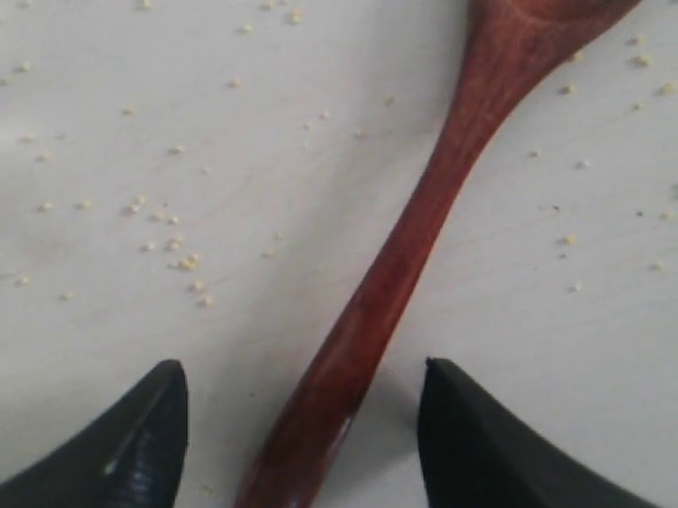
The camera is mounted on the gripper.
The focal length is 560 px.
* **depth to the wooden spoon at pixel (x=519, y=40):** 11.5 centimeters.
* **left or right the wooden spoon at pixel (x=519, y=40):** Right.
